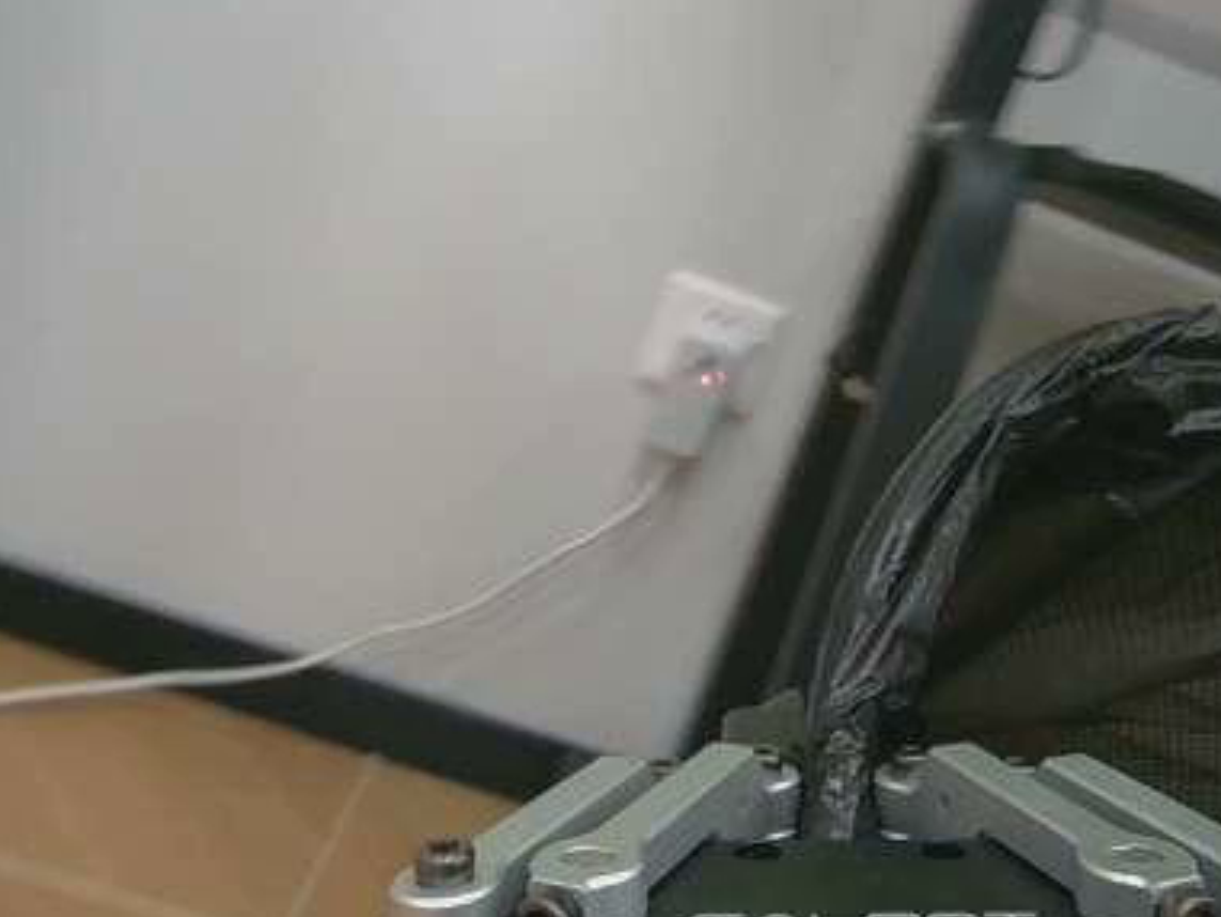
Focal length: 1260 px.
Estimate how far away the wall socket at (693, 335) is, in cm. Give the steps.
Real size ~ 8.4 cm
Endpoints: (652, 321), (764, 360)
Size in pixels = sqrt((764 - 652)**2 + (360 - 321)**2) = 119 px
Depth = focal length * real size / size in pixels = 1260 * 8.4 / 119 = 88.9 cm
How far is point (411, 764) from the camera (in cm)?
96.9
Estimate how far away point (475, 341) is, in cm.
90.2
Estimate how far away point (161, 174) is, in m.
0.870
